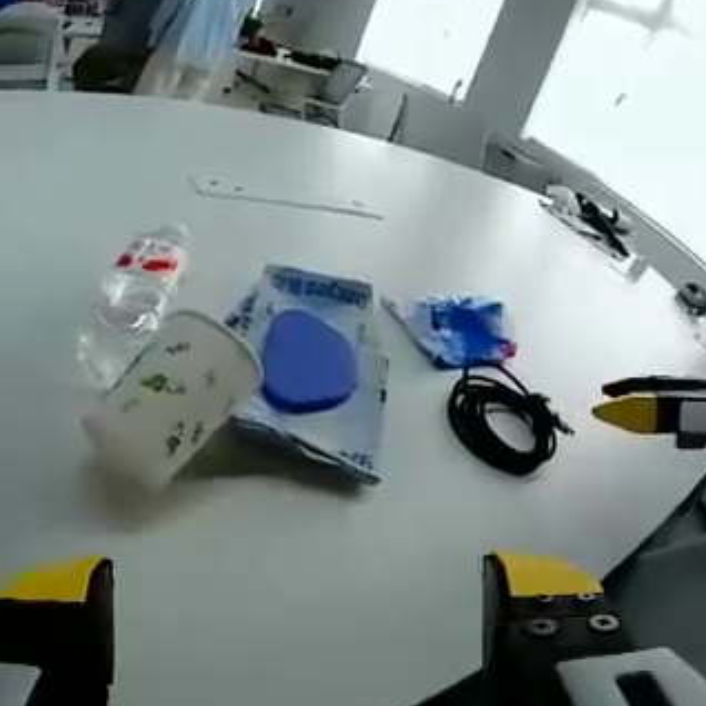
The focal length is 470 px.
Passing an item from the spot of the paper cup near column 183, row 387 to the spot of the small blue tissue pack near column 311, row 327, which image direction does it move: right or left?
right

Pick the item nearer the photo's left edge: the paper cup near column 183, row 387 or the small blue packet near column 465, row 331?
the paper cup

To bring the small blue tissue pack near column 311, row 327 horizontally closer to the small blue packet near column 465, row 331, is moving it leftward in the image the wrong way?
yes

